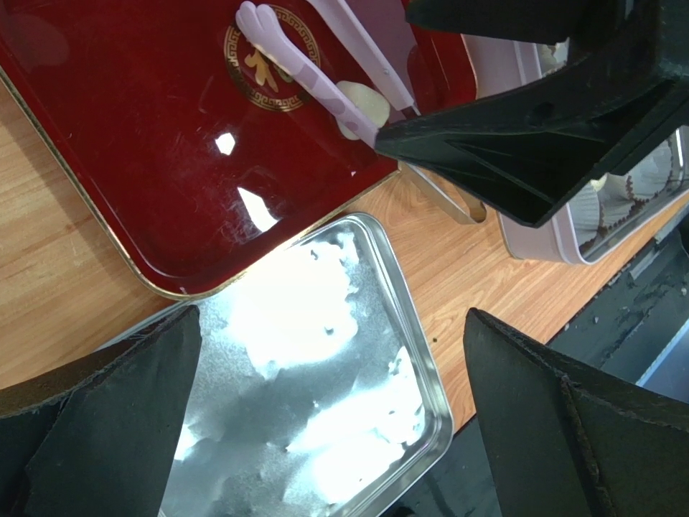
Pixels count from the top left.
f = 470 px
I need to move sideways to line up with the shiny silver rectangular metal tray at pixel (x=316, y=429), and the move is 1.0 centimetres left.
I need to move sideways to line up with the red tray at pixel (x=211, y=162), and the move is 6.3 centimetres left.
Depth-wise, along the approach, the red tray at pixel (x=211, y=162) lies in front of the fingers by 10.9 centimetres.
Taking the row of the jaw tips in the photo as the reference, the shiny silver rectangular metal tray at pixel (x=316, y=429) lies below it.
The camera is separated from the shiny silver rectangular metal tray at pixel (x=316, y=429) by 28.1 centimetres.
